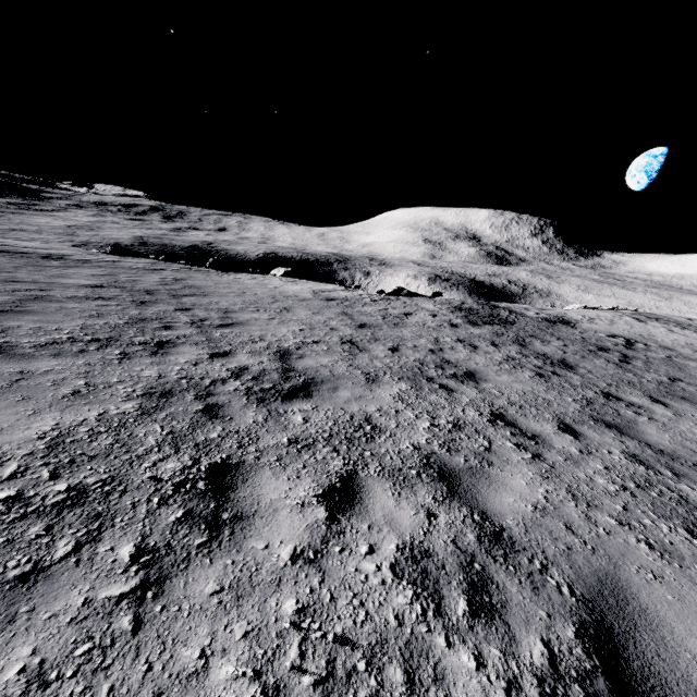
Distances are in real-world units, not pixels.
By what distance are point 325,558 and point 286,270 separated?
21.5 metres

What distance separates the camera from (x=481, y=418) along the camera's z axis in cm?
517

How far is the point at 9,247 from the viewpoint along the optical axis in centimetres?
1612

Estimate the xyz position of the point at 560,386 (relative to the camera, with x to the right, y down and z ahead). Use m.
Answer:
(4.76, 0.84, 7.82)

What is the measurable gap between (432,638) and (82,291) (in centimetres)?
1099

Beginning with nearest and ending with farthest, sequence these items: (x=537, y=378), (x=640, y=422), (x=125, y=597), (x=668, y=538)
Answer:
1. (x=125, y=597)
2. (x=668, y=538)
3. (x=640, y=422)
4. (x=537, y=378)

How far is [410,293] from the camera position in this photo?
24.8m

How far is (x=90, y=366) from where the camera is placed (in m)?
4.67

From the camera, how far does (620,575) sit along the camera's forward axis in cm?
257

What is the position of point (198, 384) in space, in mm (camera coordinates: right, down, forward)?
(-2048, 499, 4766)

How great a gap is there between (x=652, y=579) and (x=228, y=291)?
13.4 metres

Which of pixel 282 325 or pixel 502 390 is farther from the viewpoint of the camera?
pixel 282 325

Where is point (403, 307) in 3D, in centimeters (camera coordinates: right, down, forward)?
(245, -182, 1553)

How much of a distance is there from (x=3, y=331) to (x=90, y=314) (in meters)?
1.98

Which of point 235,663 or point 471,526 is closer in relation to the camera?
point 235,663

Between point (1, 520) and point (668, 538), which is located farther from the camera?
point (668, 538)

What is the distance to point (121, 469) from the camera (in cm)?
283

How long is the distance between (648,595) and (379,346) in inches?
257

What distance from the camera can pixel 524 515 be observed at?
10.1 ft

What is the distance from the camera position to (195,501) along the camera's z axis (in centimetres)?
262

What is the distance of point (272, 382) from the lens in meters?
5.34

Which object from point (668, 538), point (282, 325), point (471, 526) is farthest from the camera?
point (282, 325)

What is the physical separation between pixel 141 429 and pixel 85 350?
2.70 metres
